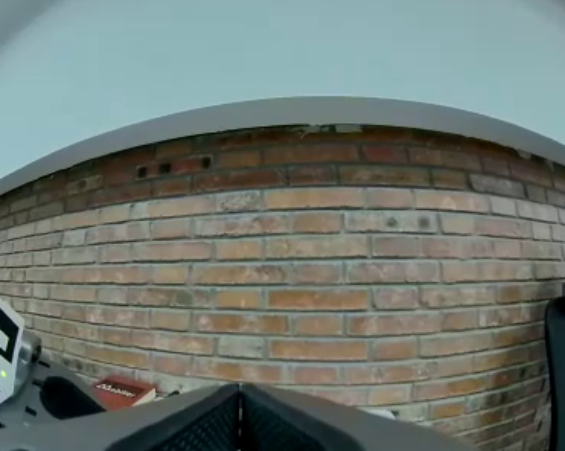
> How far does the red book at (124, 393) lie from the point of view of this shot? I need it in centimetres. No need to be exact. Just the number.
37
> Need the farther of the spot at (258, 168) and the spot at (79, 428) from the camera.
spot at (258, 168)
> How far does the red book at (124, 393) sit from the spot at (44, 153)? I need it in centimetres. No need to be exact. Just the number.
69
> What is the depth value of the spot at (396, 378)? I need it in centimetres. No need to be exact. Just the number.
44
